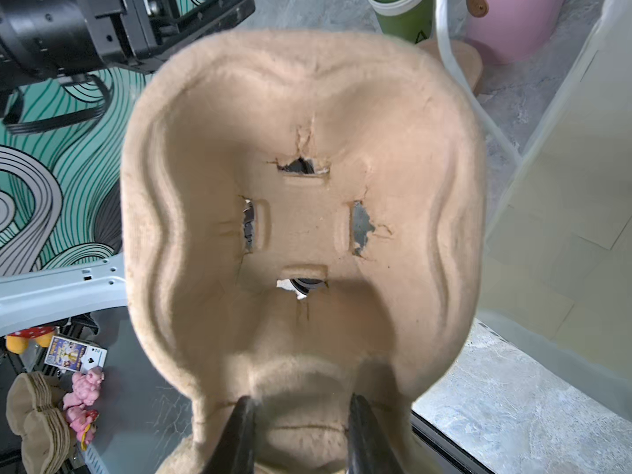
Query: From where this photo was taken, how far away is pixel 625,198, in centimeters? Leave out the unit.
Result: 34.7
Query: Tell me the distance between the camera and pixel 443,267. (Unit: centimeters) Leave out the unit.
Result: 8.9
Query: What is the distance between the camera and pixel 456,367, in centimeters? Leave out the unit.
Result: 37.6
